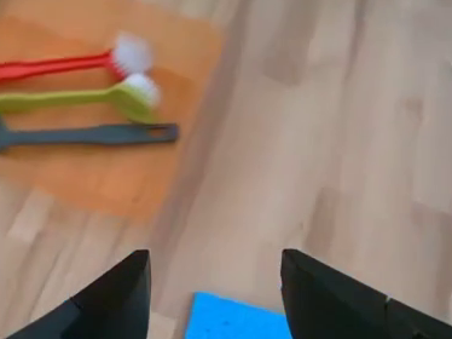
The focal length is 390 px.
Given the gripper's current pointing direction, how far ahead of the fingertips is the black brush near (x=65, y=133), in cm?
26.0 centimetres
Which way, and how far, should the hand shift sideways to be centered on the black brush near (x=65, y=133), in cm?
left: 11.8 centimetres
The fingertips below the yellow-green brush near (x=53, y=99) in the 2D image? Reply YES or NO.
YES
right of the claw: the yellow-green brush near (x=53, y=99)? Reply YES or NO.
NO
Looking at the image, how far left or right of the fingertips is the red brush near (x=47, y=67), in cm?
left: 14.0 centimetres
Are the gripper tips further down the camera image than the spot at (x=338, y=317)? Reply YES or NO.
NO
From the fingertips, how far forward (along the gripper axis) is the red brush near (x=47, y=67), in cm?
29.3 centimetres
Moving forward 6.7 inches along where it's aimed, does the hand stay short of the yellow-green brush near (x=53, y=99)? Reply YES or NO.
YES
